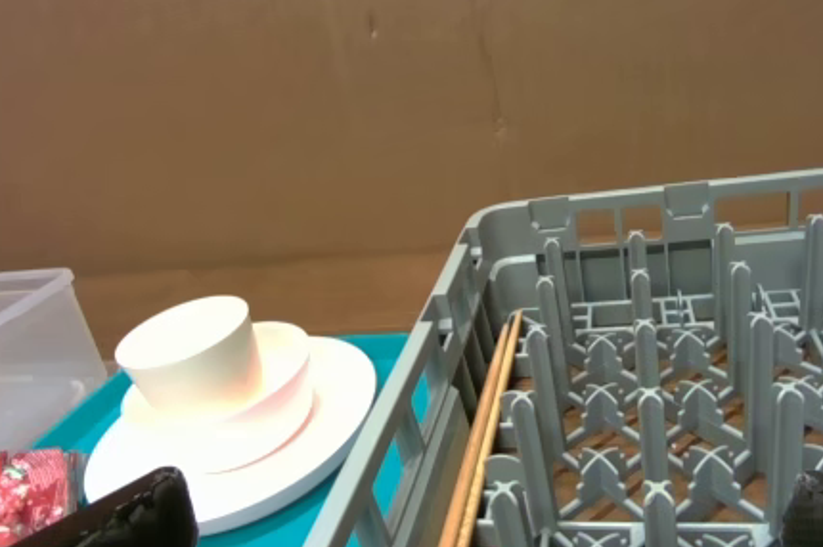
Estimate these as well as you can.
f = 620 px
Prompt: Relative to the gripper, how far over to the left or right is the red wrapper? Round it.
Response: For the red wrapper: 11 inches left.

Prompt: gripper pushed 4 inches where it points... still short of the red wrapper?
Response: yep

